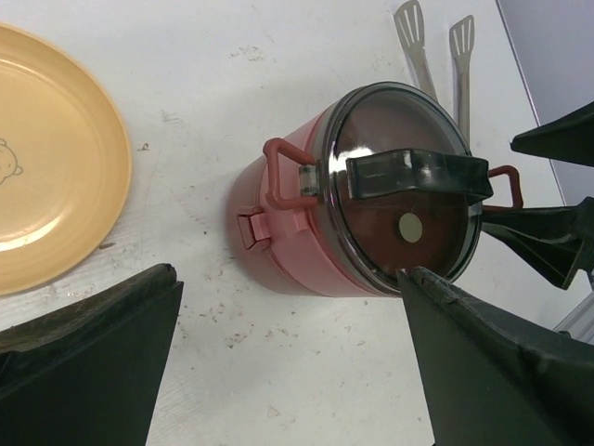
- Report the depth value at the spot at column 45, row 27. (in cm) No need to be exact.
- Approximately 34 cm
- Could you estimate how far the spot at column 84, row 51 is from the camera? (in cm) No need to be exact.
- Approximately 35 cm
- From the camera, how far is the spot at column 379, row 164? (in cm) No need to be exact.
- Approximately 23 cm
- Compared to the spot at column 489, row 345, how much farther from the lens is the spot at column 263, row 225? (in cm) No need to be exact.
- Approximately 21 cm
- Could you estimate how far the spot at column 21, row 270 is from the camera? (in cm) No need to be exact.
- Approximately 30 cm
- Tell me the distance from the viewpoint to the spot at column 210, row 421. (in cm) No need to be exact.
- Approximately 35 cm
